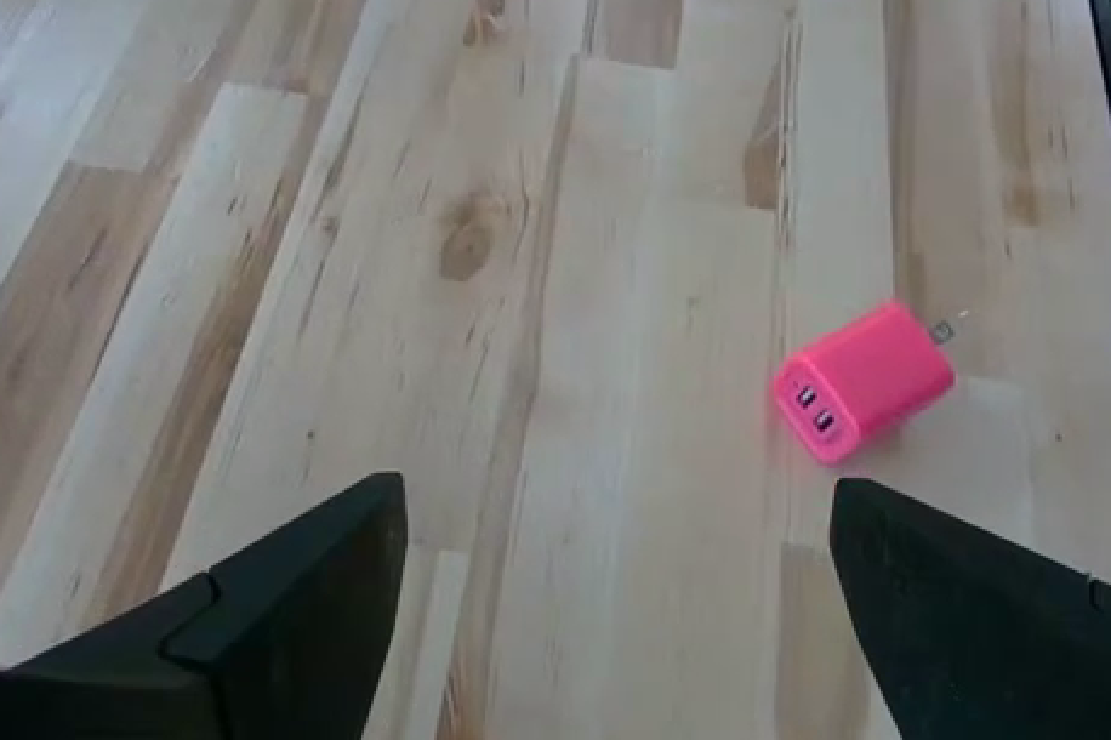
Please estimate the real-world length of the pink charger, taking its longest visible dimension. It measures roughly 2.0 inches.
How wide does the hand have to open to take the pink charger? I'd put it at 1.3 inches.
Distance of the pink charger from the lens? Looks like 9.1 inches.
